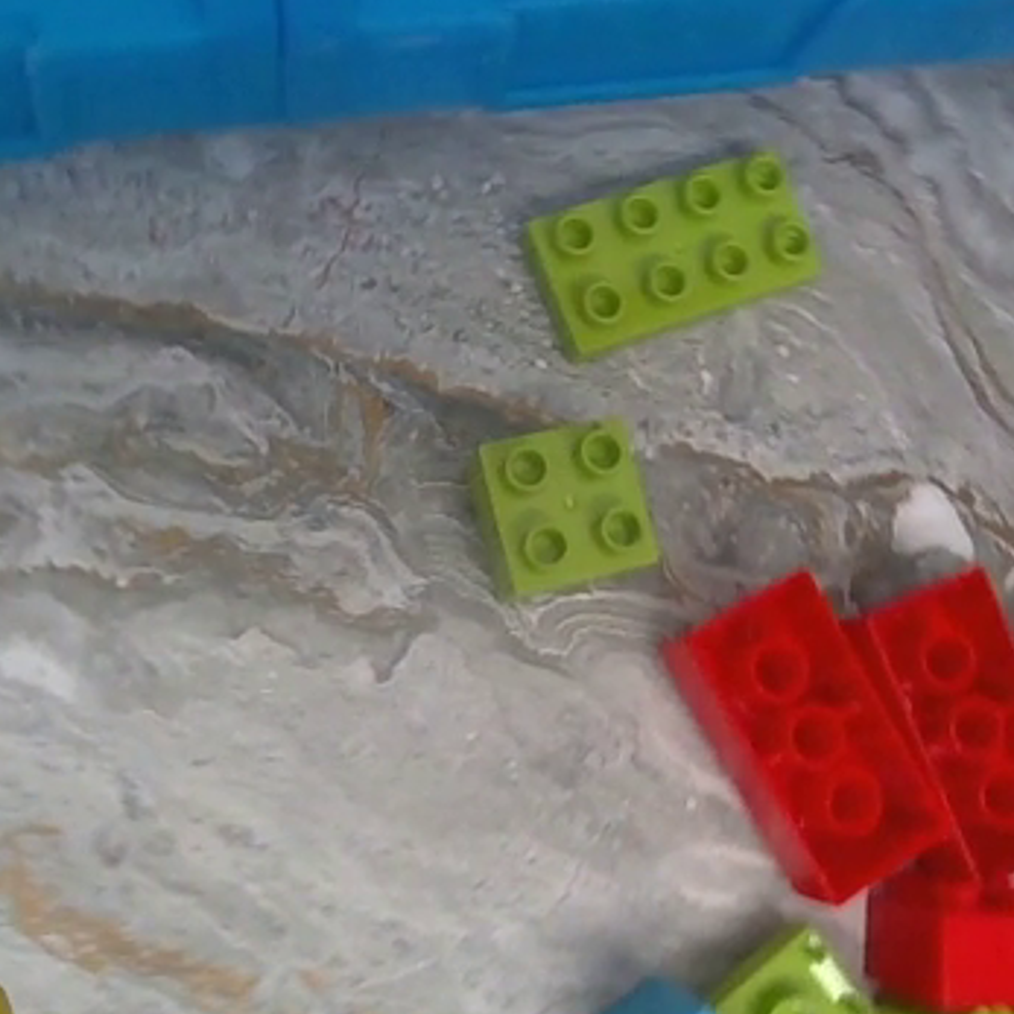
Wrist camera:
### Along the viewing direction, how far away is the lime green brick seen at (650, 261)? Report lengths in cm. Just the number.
25.5

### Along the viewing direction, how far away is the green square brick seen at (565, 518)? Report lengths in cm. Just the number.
23.4

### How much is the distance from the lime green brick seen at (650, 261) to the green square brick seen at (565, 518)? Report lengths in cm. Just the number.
6.6

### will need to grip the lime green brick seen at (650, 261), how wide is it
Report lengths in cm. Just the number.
3.2

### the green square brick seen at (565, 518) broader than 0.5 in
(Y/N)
Y

